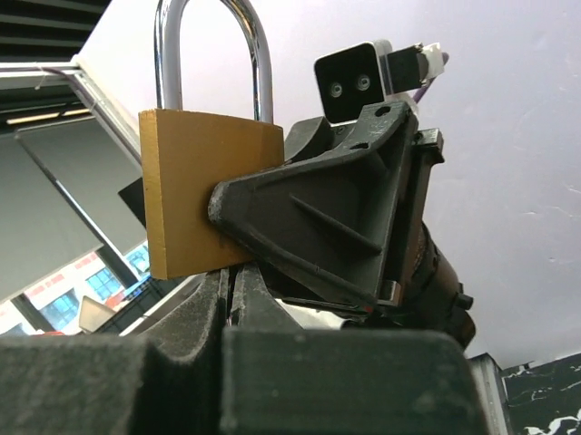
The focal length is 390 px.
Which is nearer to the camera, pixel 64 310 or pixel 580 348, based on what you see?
pixel 580 348

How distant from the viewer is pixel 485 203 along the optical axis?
64.2 cm

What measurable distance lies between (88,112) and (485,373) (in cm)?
387.8

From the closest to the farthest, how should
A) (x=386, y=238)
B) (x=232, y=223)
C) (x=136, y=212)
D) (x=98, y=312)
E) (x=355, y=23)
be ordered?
(x=232, y=223) → (x=386, y=238) → (x=355, y=23) → (x=136, y=212) → (x=98, y=312)

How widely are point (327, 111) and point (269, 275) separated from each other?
0.131m

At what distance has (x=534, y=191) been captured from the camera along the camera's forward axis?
0.616 m

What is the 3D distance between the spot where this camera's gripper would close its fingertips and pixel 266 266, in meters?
0.012

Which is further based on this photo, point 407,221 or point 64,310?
point 64,310

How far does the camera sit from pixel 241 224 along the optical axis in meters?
0.125

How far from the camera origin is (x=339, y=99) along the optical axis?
24.4 cm

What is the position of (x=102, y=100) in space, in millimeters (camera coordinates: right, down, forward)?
(-381, -238, 763)

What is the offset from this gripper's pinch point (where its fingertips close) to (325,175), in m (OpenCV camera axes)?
(0.035, -0.036, 0.012)

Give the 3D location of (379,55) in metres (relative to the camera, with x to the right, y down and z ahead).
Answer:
(0.049, -0.090, 0.225)

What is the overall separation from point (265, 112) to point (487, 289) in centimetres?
65.3

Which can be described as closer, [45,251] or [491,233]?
[491,233]

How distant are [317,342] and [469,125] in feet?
2.137

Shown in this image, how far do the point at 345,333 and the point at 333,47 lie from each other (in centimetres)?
66.2

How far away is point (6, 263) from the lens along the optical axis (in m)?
2.582

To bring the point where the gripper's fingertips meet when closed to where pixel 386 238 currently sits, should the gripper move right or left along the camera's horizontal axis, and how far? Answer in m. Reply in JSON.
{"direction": "right", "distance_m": 0.061}

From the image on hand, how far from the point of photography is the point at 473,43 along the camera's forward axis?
1.887 feet

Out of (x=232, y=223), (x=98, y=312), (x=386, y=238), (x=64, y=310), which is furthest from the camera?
(x=64, y=310)

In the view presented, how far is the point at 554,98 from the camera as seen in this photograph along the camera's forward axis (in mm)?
570

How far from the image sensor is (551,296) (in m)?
0.662

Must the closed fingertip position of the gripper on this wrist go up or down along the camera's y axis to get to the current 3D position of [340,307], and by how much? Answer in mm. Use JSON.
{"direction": "down", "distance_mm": 21}

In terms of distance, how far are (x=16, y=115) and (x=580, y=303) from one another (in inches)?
144.87

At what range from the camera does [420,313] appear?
0.800 ft

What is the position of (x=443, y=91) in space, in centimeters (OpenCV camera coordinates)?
(22.5, -18.6, 60.6)
